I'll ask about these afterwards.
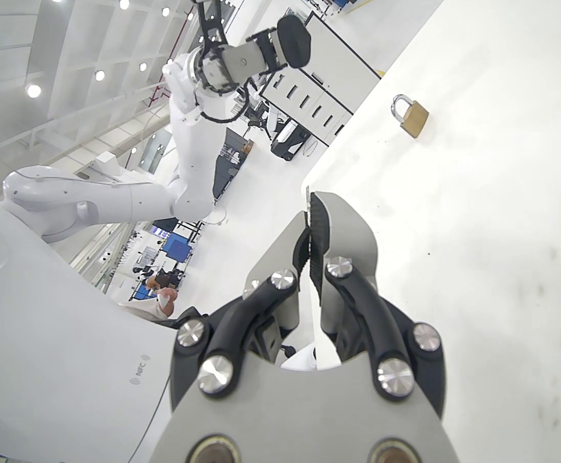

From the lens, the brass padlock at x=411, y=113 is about 326 mm away.
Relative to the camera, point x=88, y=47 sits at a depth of 3396 mm.
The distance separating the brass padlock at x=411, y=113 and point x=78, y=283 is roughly 554 mm.
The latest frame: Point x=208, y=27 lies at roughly 312 mm from the camera.
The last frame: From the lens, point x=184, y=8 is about 4664 mm away.
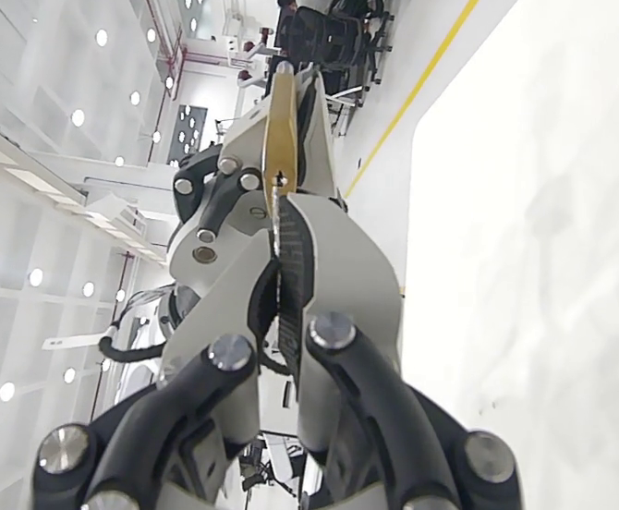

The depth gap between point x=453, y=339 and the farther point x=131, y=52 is 5898 mm.
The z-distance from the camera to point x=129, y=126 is 6544 mm.
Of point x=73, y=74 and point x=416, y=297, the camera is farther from point x=73, y=74.
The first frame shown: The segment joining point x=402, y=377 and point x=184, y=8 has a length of 6985 mm.
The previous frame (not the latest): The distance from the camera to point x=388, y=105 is 452 mm.
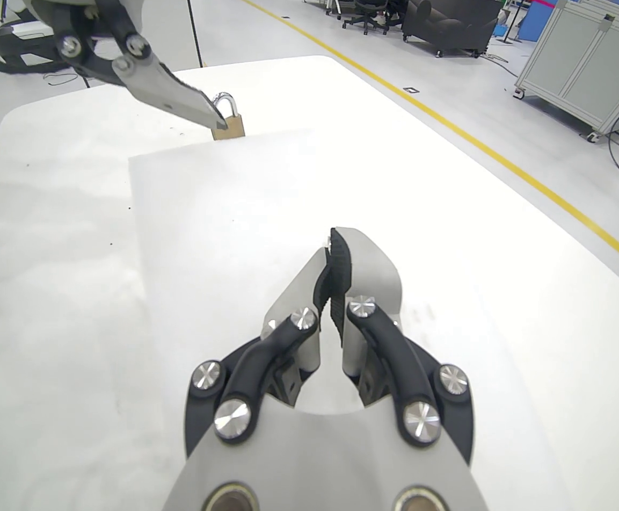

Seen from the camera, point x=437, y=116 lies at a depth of 1919 mm.
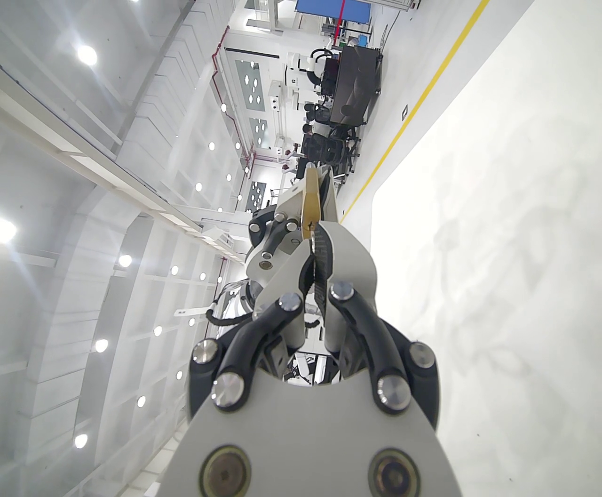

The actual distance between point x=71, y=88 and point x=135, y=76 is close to 1324 mm.
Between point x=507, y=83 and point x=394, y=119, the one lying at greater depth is point x=394, y=119.
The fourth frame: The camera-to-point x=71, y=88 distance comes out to 2858 mm.
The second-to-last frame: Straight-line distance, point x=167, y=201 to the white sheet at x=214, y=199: 49 mm.
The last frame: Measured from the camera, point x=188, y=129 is 4761 mm away.
